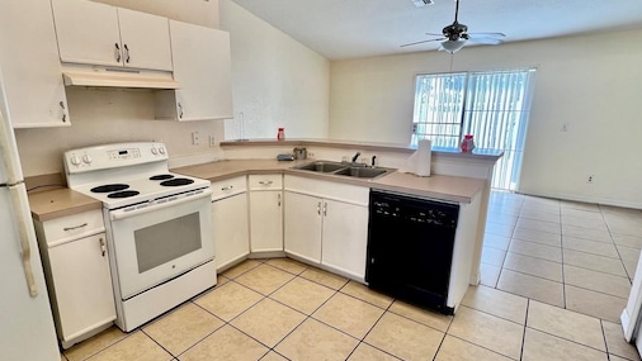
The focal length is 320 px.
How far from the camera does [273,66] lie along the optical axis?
5.62 m

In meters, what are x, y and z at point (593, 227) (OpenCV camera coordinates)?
(3.24, 0.57, 4.20)

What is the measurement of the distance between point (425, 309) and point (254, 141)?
7.17 feet

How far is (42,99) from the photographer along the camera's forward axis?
181 cm

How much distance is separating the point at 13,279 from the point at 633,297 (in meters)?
3.43

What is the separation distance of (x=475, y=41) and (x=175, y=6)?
315 centimetres

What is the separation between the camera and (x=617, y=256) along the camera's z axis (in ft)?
11.1

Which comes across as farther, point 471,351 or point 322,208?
point 322,208

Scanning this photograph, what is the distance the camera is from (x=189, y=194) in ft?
7.18

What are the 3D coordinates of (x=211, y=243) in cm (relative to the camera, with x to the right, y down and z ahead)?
(-87, 50, 245)

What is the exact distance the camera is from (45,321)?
149cm

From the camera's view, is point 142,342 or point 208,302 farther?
point 208,302

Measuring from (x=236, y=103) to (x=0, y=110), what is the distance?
3818mm

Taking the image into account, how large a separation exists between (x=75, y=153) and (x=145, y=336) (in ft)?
4.30

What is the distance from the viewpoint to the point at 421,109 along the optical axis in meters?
6.58

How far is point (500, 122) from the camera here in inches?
228

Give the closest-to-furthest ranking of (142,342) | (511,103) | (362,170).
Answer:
(142,342) < (362,170) < (511,103)

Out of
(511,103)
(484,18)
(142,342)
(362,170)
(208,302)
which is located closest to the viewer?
(142,342)

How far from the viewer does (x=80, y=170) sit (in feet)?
6.79

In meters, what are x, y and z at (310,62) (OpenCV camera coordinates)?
(-0.26, -2.39, 6.61)

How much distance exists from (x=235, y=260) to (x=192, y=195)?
2.84 feet

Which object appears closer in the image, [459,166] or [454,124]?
[459,166]

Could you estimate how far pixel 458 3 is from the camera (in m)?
3.97
